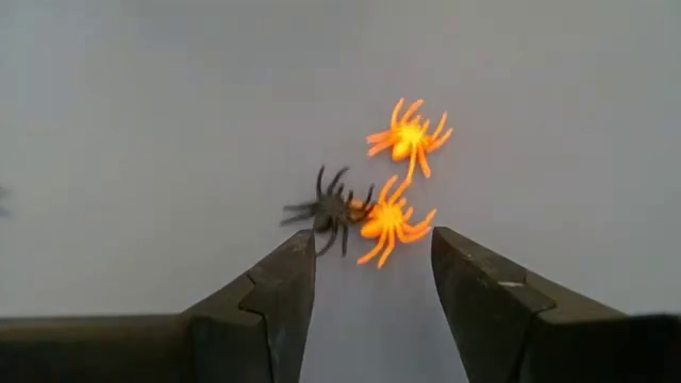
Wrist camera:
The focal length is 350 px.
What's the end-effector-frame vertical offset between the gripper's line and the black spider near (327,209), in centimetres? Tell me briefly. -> About 0.3 centimetres up.
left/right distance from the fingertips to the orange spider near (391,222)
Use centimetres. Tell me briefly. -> About 0.9 centimetres to the right.
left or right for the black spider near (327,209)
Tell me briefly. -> left
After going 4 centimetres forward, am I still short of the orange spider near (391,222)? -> No
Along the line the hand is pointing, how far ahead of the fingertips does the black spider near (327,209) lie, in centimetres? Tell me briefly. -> Around 2.4 centimetres to go.
